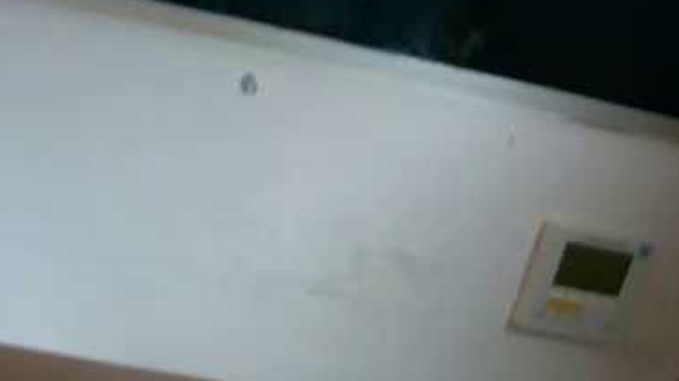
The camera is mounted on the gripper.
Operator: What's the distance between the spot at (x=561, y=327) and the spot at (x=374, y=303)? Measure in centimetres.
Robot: ~21.5 cm
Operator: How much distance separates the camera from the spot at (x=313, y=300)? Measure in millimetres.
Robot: Its depth is about 651 mm.
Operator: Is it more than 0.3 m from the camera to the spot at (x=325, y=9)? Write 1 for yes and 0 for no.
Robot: 1
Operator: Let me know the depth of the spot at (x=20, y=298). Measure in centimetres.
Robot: 60.6 cm from the camera.
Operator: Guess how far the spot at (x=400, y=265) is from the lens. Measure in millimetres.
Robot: I'd estimate 653 mm.
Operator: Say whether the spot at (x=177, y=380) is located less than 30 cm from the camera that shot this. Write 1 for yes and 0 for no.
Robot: 0
